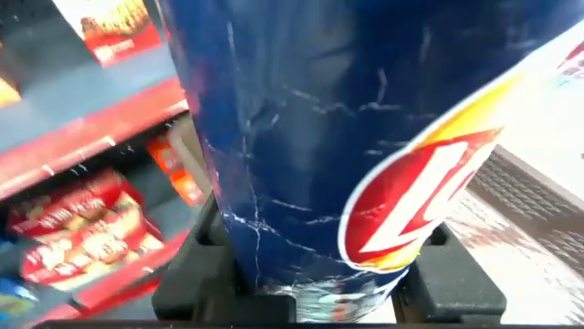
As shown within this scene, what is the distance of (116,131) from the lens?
401mm

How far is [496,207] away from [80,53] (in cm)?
69.8

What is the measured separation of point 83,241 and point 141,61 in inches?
16.58

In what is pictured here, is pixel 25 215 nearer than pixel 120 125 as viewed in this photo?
No

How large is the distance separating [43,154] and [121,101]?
0.118 metres

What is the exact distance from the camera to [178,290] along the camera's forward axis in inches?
2.79

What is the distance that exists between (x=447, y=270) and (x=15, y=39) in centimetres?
68.4

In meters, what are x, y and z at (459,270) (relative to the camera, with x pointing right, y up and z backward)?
(0.043, -0.027, -0.075)

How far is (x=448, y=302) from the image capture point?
6.7cm

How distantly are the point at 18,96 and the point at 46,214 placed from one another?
12.70 inches

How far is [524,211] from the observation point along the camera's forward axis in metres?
0.429

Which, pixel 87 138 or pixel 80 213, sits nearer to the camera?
pixel 87 138

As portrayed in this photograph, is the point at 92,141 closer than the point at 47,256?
Yes

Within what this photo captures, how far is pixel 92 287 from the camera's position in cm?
67.3

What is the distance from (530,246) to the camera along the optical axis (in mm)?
431

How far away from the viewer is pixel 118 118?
1.350 feet

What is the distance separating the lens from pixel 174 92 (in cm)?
43.1

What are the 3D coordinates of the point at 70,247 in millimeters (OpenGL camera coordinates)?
(-463, -173, -624)

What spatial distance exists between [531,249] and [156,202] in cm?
76.4

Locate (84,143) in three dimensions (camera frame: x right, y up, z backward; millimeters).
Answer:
(-273, 29, -393)

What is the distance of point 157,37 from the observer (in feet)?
1.549
